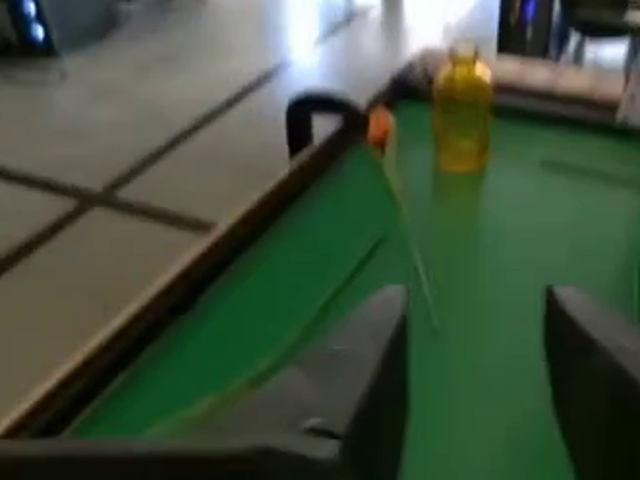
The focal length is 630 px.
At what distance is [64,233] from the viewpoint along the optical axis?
2.140 m

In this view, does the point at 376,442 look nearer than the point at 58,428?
Yes

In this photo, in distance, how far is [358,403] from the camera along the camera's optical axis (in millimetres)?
67

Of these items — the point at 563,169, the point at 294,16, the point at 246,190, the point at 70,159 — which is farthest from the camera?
the point at 294,16

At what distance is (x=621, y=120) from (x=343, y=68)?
2.466 meters

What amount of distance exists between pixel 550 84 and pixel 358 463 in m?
0.823

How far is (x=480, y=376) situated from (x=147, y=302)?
26.5 cm

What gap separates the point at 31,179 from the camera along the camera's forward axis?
7.975 ft

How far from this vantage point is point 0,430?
444mm

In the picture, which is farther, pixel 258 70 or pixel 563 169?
pixel 258 70

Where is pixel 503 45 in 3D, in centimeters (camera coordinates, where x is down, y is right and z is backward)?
(-86.0, 81.2, -264.2)

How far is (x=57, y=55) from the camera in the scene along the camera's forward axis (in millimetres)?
3410

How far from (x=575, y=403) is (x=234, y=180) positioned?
2.251m

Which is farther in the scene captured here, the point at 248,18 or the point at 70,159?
the point at 248,18

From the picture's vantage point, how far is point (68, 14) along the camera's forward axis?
11.098 feet

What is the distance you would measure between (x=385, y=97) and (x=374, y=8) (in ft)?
10.565

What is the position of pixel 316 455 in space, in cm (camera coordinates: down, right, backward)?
(1.8, 0.0, -5.5)

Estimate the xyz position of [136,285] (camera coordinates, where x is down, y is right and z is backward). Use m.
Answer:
(0.126, -0.512, -1.898)

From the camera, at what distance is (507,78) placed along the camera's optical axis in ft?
2.707

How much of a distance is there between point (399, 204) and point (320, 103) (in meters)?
0.190

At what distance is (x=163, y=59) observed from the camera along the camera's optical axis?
10.847 feet

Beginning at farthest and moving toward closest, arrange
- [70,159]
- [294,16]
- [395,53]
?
[294,16] → [395,53] → [70,159]

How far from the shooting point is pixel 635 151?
0.662m
